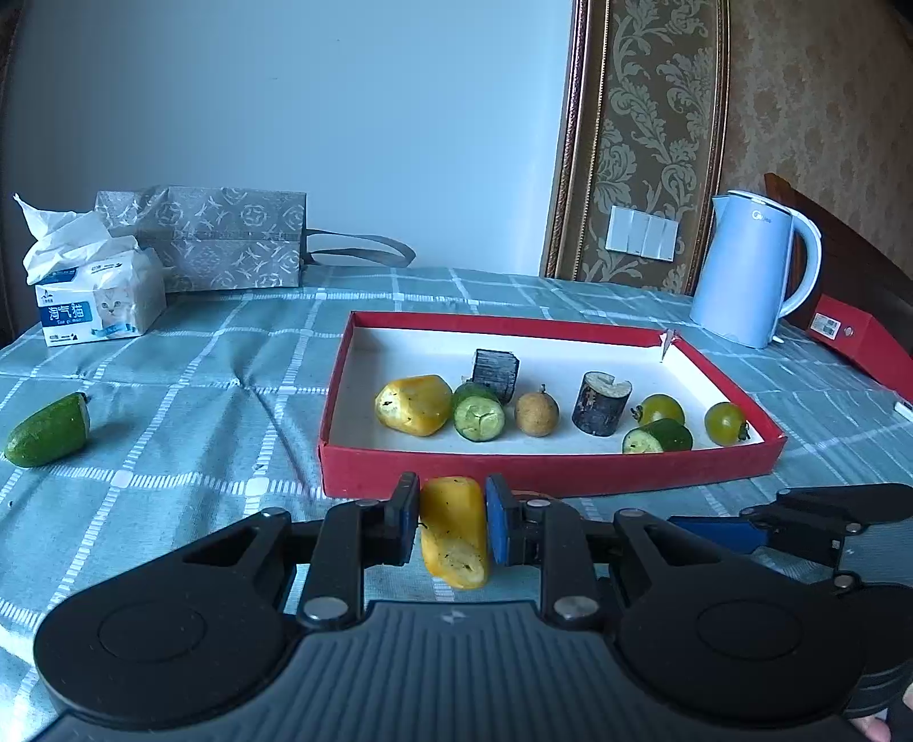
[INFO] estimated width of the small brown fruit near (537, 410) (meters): 0.03
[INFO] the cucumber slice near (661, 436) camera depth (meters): 0.23
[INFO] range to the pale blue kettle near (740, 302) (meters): 0.54
